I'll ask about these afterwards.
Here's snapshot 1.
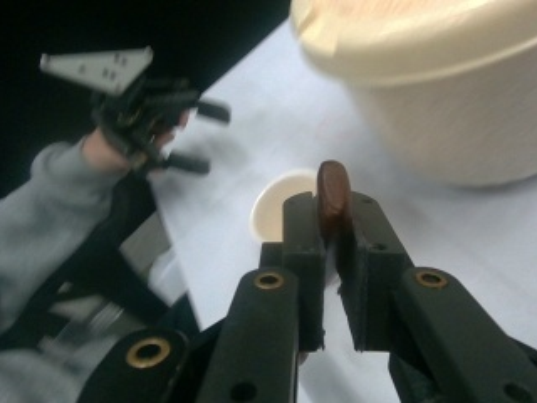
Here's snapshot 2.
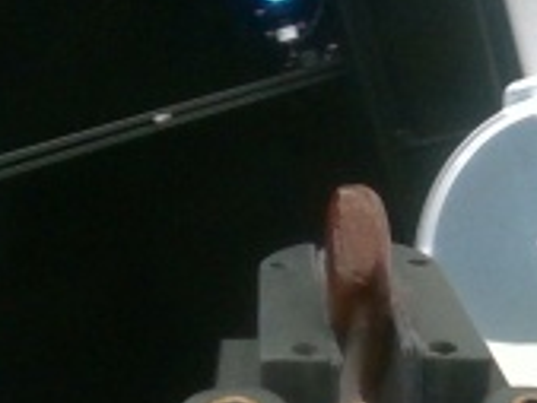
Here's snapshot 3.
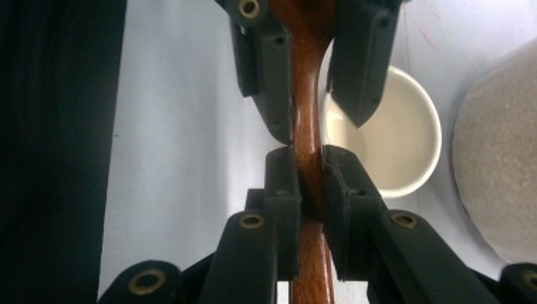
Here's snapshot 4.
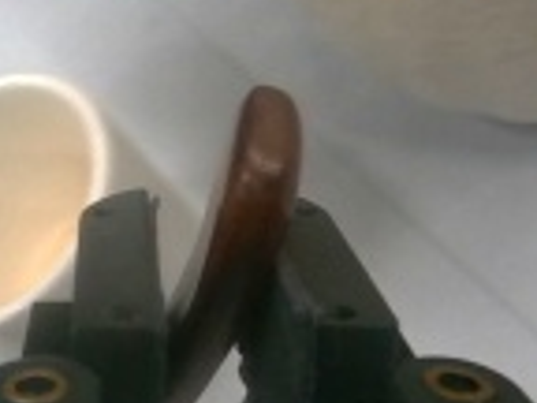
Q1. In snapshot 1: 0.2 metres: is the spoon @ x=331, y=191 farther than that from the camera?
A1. No.

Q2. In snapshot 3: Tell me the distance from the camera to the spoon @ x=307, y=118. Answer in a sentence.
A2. I'd say 0.093 metres.

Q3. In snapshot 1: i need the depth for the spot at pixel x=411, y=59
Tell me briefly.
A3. Somewhere near 0.155 metres.

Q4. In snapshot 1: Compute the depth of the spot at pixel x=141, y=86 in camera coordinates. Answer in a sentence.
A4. I'd estimate 0.390 metres.

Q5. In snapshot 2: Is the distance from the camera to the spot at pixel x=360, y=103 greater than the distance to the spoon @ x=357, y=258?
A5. Yes.

